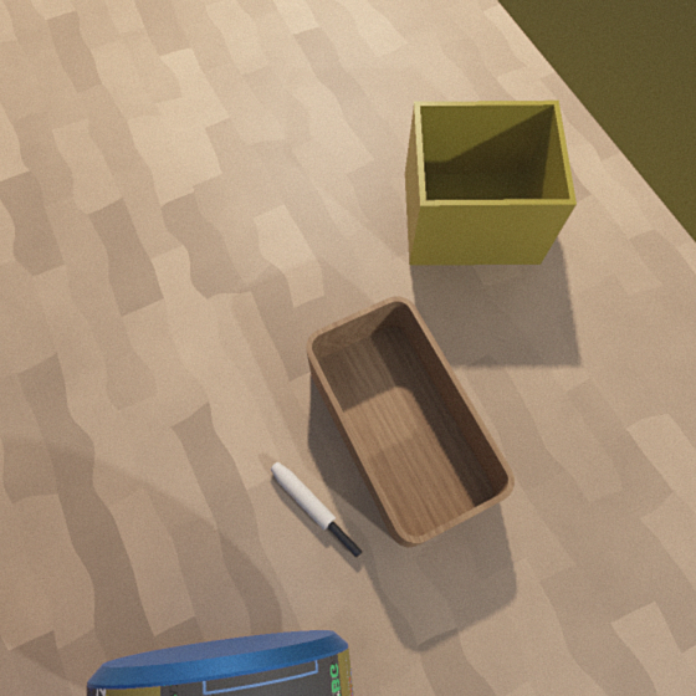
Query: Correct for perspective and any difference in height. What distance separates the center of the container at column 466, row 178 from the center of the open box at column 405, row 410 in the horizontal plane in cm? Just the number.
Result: 12.0
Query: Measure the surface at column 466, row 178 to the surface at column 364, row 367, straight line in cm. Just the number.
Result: 12.1
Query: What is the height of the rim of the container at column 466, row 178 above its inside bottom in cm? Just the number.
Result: 5.0
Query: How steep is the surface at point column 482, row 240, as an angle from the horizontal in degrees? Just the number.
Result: 90
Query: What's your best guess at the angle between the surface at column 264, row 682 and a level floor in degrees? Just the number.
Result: 27
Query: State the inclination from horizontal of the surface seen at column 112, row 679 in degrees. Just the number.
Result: 56
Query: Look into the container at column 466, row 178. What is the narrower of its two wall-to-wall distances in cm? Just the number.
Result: 5.2
